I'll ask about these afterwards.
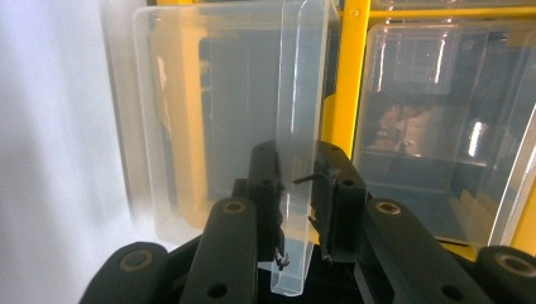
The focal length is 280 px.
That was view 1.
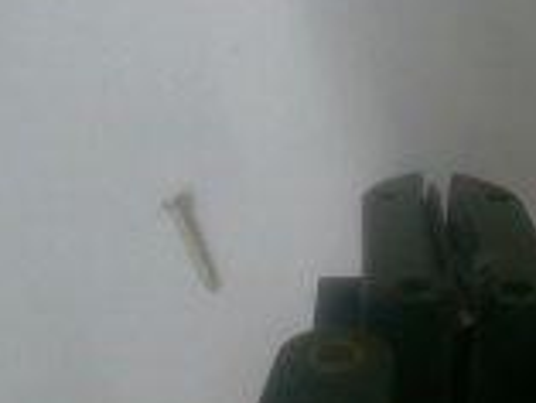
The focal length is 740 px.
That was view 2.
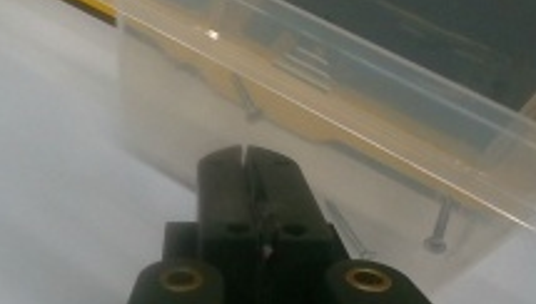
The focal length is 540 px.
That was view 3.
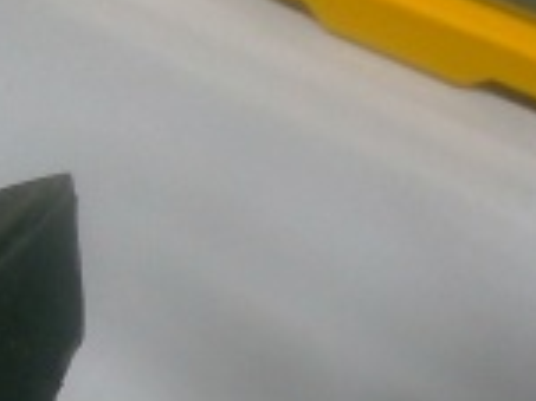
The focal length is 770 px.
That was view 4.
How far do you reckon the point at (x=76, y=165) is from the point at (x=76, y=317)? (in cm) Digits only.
14
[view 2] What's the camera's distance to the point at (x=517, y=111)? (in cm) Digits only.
18
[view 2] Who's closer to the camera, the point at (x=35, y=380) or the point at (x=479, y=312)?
point at (x=479, y=312)
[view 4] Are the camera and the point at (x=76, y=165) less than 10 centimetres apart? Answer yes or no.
No.
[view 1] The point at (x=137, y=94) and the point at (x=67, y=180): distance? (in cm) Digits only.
6
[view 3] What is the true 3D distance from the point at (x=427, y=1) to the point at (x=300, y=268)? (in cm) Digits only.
13
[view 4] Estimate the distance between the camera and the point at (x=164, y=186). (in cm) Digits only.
22
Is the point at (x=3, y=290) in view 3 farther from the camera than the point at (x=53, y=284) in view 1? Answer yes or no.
Yes.
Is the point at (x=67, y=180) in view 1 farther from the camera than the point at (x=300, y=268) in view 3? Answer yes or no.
Yes.
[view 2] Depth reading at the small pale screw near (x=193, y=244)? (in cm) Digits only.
18
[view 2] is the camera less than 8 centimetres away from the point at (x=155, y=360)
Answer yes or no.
No.
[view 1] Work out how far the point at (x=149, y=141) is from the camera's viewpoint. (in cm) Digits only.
17
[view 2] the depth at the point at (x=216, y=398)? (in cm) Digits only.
18
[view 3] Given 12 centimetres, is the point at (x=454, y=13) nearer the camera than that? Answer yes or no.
No.
